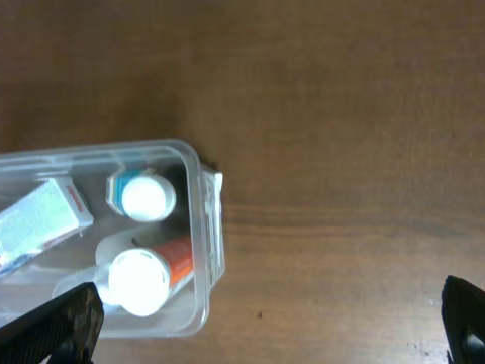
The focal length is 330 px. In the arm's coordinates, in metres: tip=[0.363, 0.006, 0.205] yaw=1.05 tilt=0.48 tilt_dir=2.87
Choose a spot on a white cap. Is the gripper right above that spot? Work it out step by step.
White cap: pixel (148, 197)
Spot straight below the gripper: (288, 227)
Gap right in the image ~ -0.083 m
Gap up in the image ~ 0.028 m
Image right, in the arm's axes = (cos(yaw), sin(yaw)) = (cos(1.05), sin(1.05)) = (0.498, 0.867)
Image up, in the arm's axes = (-sin(yaw), cos(yaw)) = (-0.867, 0.498)
Move = gap right * image right + gap up * image up = -0.083 * (0.498, 0.867) + 0.028 * (-0.867, 0.498) = (-0.066, -0.058) m
New position = tip + move = (0.363, 0.006) + (-0.066, -0.058) = (0.297, -0.052) m
Length of the move = sqrt((-0.066)**2 + (-0.058)**2) = 0.088 m
Lined up (within 0.02 m)? 0.088 >= 0.02, so no
